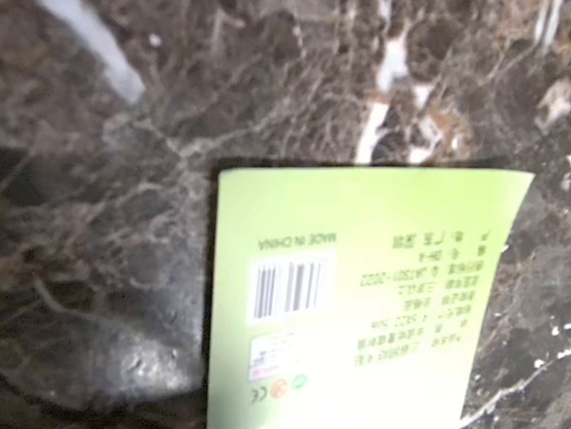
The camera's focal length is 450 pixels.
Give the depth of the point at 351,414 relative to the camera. about 4.9 in
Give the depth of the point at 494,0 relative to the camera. about 4.7 in
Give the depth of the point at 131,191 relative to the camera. about 3.1 in
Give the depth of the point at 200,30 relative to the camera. about 3.1 in
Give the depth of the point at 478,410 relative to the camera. about 6.4 in
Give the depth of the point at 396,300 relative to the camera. about 4.8 in
